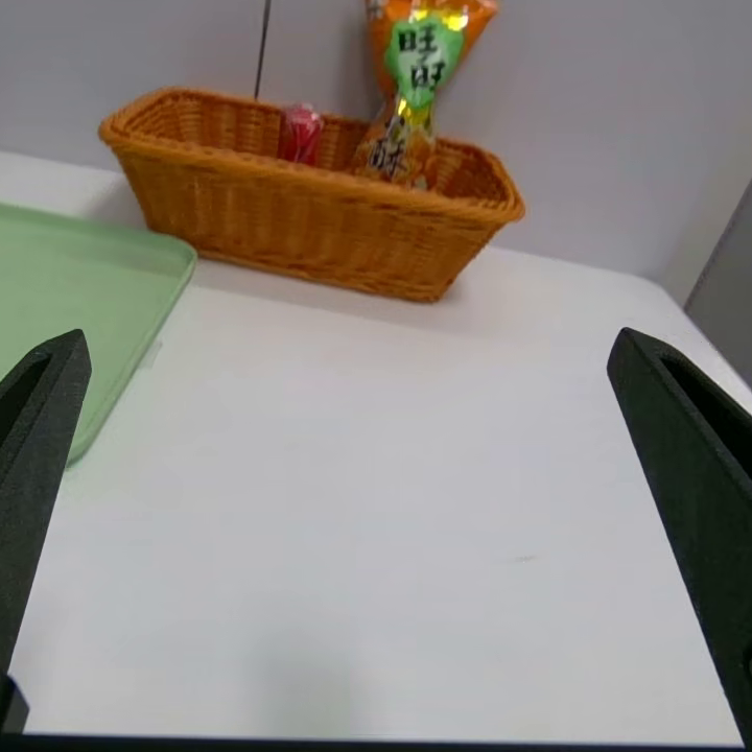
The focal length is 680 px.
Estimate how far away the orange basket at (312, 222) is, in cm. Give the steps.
Actual size ≈ 25.4 cm
Edge pixels: (114, 153), (493, 234)
Size in pixels = √((493 - 114)² + (234 - 153)²) = 388 px
Distance = focal length · actual size / size in pixels = 680 · 25.4 / 388 = 44.5 cm
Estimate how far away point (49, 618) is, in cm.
23.1
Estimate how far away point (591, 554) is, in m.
0.30
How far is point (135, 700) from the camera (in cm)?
21.2
